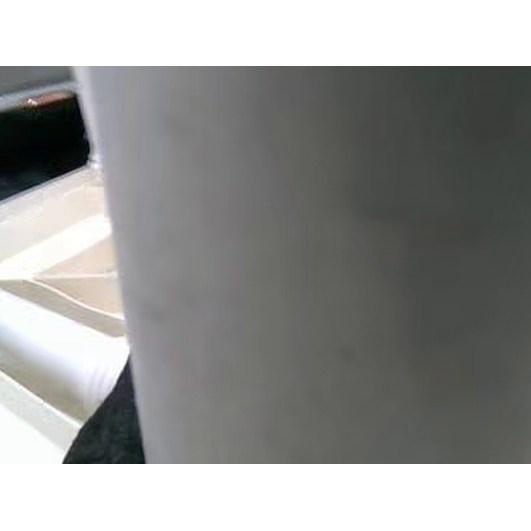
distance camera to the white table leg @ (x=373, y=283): 4.4 cm
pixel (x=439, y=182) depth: 4.1 cm
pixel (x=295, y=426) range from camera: 5.1 cm
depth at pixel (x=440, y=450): 5.1 cm
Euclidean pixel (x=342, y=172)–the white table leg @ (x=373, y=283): 1.0 cm
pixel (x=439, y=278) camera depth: 4.4 cm
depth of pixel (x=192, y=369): 5.4 cm
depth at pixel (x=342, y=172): 4.2 cm
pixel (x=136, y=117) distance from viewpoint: 4.8 cm
